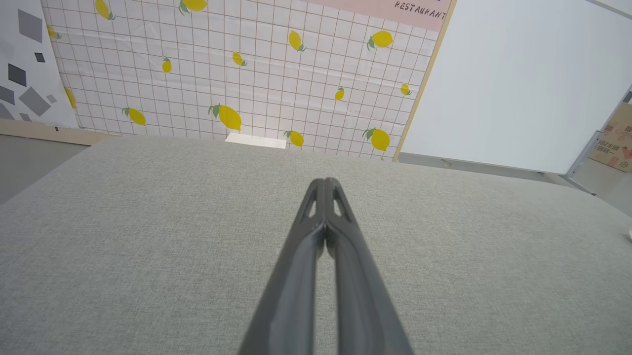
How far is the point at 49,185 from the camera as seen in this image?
0.283 meters

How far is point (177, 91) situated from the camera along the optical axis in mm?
846

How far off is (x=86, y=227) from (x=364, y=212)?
30.4 cm

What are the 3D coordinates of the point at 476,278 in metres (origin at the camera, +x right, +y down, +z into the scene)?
(0.171, 0.118, 0.249)

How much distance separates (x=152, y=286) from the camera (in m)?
0.193

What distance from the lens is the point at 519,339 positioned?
20.2 cm

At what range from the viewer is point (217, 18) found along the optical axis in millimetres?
732

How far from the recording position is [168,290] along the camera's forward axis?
193 mm

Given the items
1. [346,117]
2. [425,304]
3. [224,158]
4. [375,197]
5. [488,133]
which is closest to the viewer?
[425,304]

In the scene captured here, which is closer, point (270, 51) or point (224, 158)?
point (224, 158)

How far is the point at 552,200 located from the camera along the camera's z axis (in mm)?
442

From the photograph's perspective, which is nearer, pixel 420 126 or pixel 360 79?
pixel 360 79

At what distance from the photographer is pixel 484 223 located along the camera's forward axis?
333 mm

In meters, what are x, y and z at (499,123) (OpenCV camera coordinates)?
(0.917, -0.221, 1.175)

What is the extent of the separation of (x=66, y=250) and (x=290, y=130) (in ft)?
2.562

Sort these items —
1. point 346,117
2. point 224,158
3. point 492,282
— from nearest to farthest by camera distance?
point 492,282, point 224,158, point 346,117

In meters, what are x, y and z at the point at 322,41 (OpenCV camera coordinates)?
(0.021, -0.414, 0.783)

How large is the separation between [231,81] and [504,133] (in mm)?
1320

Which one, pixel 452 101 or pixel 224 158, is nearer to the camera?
pixel 224 158

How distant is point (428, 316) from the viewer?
8.16 inches

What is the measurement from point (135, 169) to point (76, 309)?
0.201 m

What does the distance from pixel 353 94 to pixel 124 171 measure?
741mm

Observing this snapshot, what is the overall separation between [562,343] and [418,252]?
14.6 centimetres
